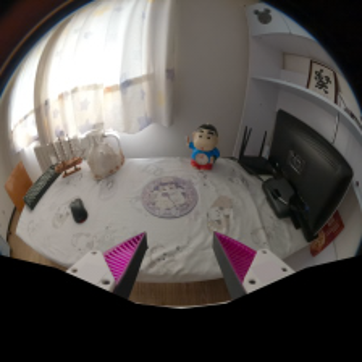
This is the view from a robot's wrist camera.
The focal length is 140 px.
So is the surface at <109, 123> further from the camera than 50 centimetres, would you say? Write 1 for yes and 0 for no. 1
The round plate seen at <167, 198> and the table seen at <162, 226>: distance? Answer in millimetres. approx 132 millimetres
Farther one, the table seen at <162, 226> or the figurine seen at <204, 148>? The figurine sits farther back.
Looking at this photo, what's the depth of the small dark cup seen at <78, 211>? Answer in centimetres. About 42.6 centimetres.
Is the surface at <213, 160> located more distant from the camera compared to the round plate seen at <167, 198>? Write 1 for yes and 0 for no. 1
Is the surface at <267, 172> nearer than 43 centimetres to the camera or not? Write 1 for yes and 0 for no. 0
